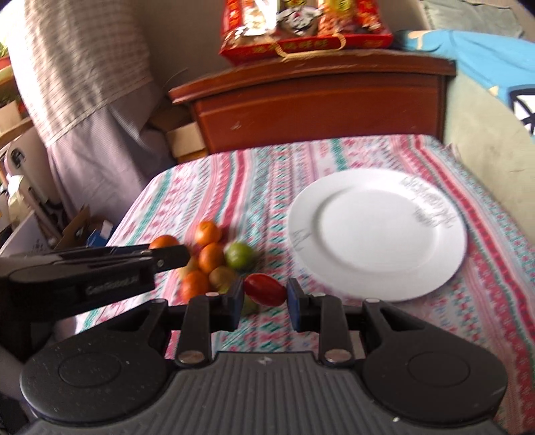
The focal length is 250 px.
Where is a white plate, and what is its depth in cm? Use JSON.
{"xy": [383, 234], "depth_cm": 24.4}
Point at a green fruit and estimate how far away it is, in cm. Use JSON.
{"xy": [240, 257], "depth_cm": 24.2}
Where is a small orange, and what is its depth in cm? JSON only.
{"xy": [212, 256], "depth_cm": 24.7}
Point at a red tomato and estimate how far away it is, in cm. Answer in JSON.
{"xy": [260, 287], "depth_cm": 13.9}
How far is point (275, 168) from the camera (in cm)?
39.4
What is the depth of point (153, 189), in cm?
43.7
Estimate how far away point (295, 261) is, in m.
0.250
